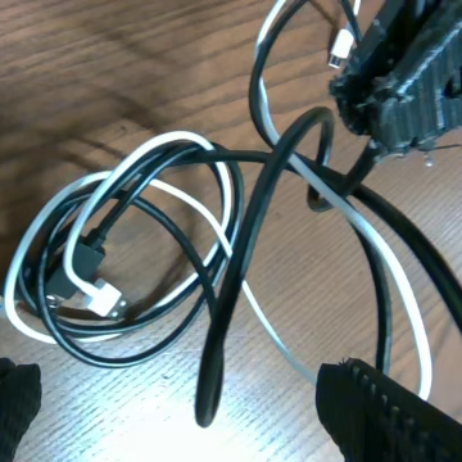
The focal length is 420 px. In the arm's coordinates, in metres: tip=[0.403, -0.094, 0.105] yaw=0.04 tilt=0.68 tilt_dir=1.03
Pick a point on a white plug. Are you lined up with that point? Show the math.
White plug: pixel (105, 300)
Where the gripper would land, going straight down: (82, 325)
Gap right in the picture ~ 0.009 m
Gap up in the picture ~ 0.011 m
Picture right, in the arm's axes = (cos(yaw), sin(yaw)) = (cos(0.04), sin(0.04)) = (0.999, 0.040)
Picture up, in the arm's axes = (-sin(yaw), cos(yaw)) = (-0.040, 0.999)
Move = gap right * picture right + gap up * picture up = 0.009 * (0.999, 0.040) + 0.011 * (-0.040, 0.999) = (0.009, 0.011) m
New position = tip + move = (0.403, -0.094) + (0.009, 0.011) = (0.412, -0.083) m
Distance to move = sqrt(0.009**2 + 0.011**2) = 0.014 m
Lined up (within 0.02 m)? 0.014 < 0.02, so yes
